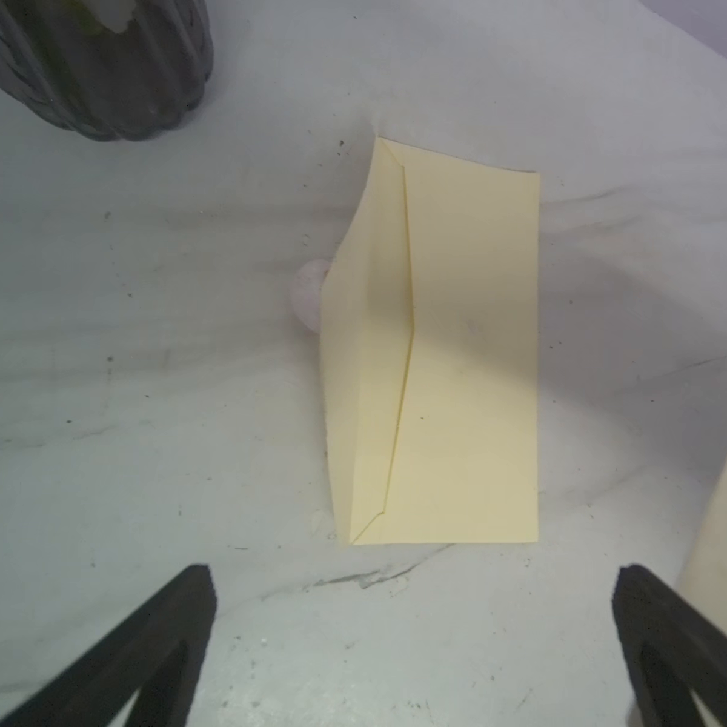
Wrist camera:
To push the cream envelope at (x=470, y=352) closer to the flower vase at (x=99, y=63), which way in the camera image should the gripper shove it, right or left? left
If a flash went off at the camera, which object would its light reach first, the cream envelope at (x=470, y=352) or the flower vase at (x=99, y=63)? the flower vase
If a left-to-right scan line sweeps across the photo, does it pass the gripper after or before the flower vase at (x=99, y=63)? after
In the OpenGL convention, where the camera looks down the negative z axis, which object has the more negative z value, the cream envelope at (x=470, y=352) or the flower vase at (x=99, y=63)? the cream envelope
